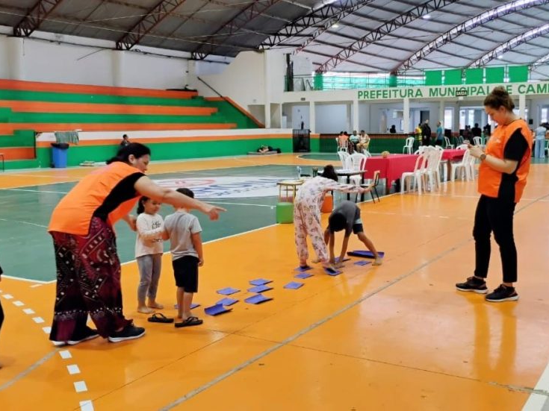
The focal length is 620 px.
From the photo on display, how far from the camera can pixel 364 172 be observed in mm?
12985

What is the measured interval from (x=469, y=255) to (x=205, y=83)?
3426cm

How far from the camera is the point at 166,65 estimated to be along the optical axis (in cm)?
3871

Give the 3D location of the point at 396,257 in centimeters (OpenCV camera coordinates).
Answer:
(155, 66, 779)

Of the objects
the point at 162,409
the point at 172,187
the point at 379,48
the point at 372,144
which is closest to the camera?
the point at 162,409

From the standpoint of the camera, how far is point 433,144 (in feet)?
109

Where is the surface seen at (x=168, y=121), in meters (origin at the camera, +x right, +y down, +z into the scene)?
(-5.93, -4.72, 34.64)

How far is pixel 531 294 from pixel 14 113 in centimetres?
2635

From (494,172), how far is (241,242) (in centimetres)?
434

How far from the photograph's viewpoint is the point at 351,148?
2351 centimetres

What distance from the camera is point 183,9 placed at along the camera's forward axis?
32.8 m

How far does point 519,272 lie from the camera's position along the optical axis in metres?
6.90

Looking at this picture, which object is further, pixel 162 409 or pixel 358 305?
pixel 358 305

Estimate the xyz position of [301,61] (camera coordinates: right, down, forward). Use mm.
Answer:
(1848, -9904, 42417)

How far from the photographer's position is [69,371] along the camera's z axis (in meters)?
4.33

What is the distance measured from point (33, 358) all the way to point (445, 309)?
347 centimetres

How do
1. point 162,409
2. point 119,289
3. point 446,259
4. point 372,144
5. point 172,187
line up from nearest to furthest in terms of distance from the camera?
point 162,409, point 119,289, point 446,259, point 172,187, point 372,144

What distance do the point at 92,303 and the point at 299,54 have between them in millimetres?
41119

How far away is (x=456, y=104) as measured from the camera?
1592 inches

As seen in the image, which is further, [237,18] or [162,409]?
[237,18]

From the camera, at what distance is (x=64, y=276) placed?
15.5 ft

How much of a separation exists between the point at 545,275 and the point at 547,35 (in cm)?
4927

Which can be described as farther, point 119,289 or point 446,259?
point 446,259
